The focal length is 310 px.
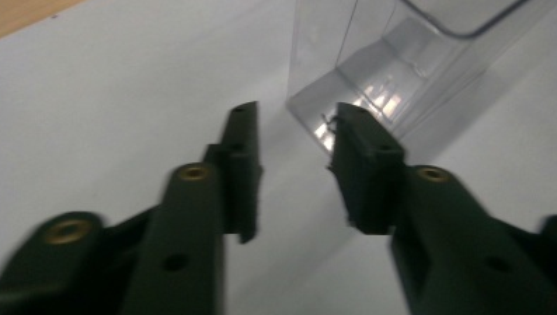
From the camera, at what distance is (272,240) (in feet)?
0.49

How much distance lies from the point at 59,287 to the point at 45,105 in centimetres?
16.7

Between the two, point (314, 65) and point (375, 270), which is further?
point (314, 65)

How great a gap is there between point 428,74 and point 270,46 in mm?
100

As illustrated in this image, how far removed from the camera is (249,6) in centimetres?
20.9

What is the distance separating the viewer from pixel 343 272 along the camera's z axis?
14.6 centimetres

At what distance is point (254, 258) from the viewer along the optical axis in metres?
0.15

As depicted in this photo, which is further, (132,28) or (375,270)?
(132,28)

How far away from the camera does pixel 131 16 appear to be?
0.20m

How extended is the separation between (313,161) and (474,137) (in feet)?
0.31

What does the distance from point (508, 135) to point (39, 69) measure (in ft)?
0.93

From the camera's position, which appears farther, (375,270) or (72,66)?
(72,66)

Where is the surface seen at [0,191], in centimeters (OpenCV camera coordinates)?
(-14.3, 1.7, 15.4)

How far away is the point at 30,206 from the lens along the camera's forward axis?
15.2 cm

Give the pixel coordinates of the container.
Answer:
(400,52)

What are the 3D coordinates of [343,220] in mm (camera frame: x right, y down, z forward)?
(33, 32, 155)

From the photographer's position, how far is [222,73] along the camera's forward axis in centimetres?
18.7

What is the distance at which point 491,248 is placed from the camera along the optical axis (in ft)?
0.19
